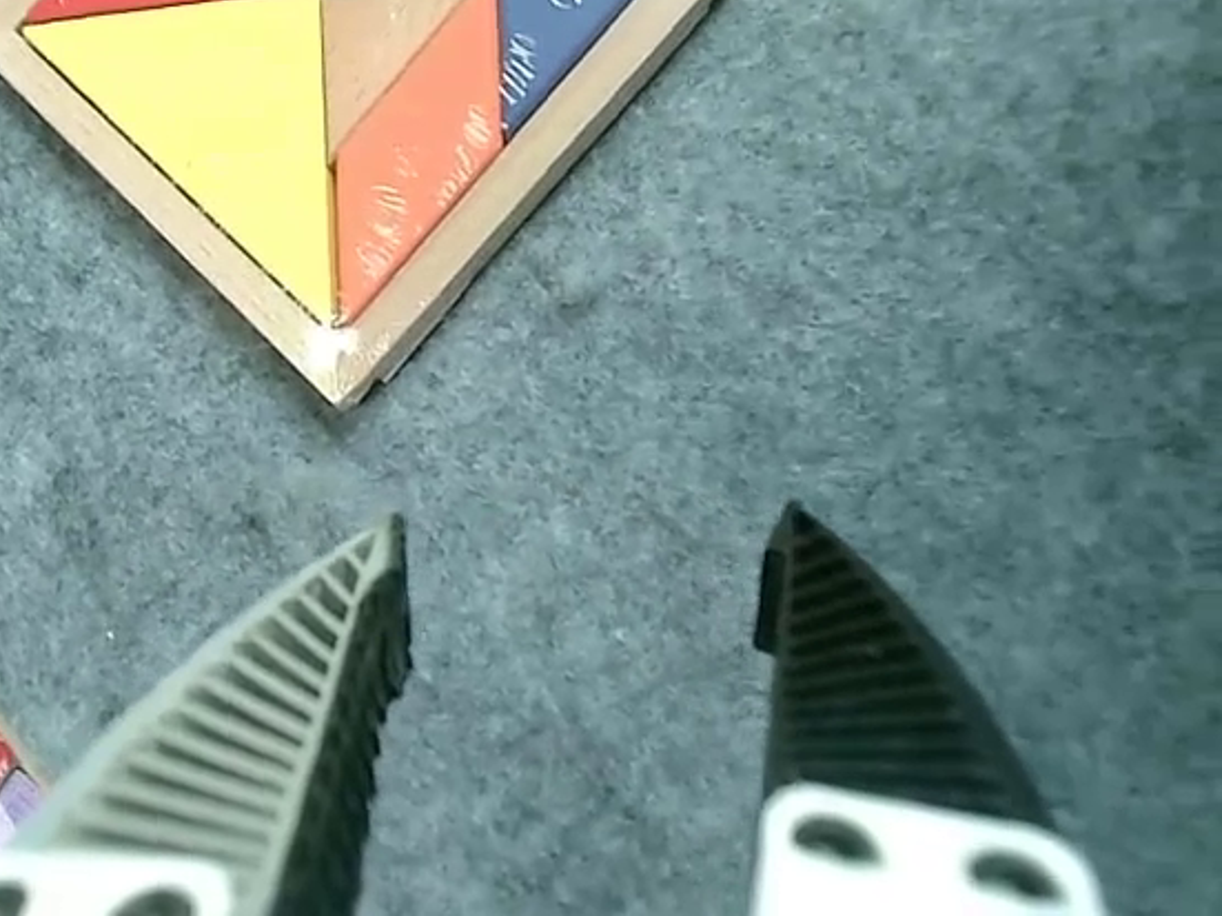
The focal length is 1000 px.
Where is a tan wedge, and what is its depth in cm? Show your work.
Location: (391, 43)
Endpoints: (322, 0), (402, 67)
Span in the image = sqrt((402 - 322)^2 + (67 - 0)^2) = 104 px
Actual span ≈ 2.4 cm
Depth = focal length * actual span / span in the image = 1000 * 2.4 / 104 = 23.1 cm
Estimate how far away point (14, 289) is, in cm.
24.8
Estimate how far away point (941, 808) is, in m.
0.081
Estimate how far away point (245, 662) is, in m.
0.101
